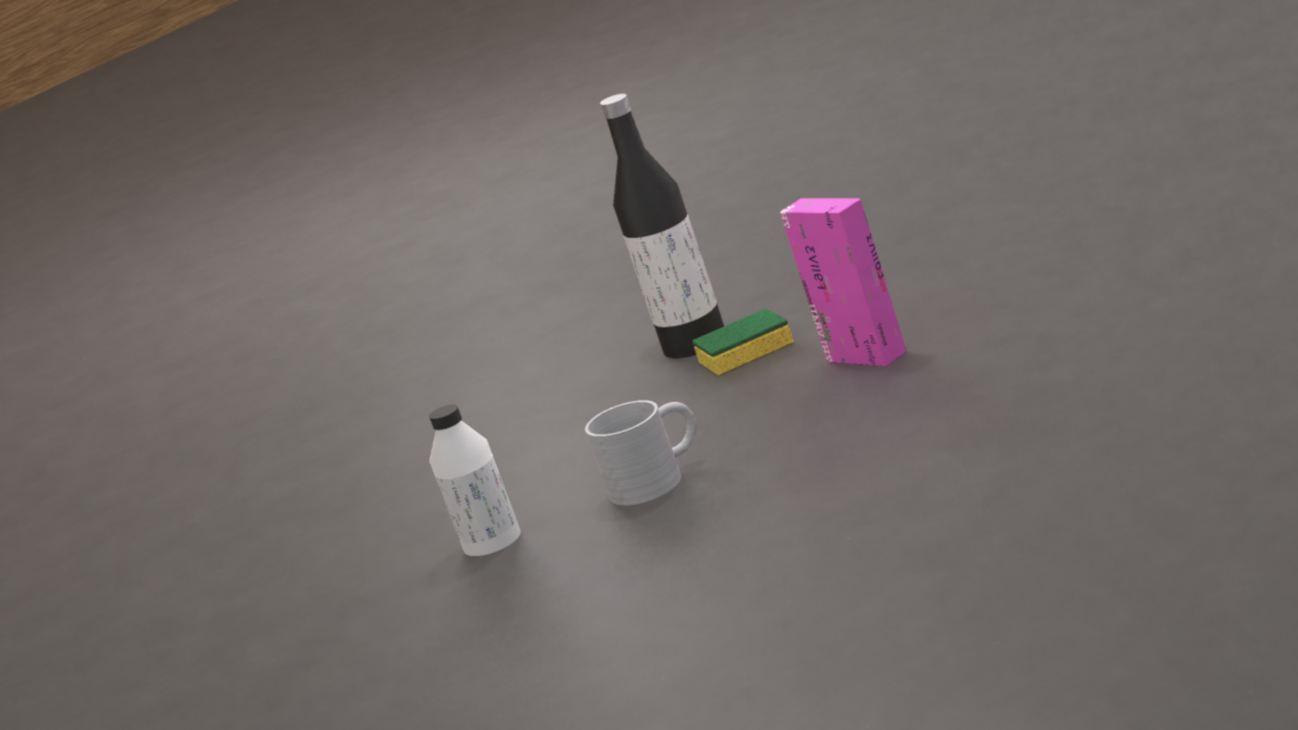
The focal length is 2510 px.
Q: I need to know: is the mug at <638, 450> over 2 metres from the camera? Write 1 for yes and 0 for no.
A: 1
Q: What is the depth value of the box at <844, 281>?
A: It's 2.60 metres away.
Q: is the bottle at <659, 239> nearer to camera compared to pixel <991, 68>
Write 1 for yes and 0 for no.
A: 1
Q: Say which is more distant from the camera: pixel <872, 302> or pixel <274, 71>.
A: It's pixel <274, 71>.
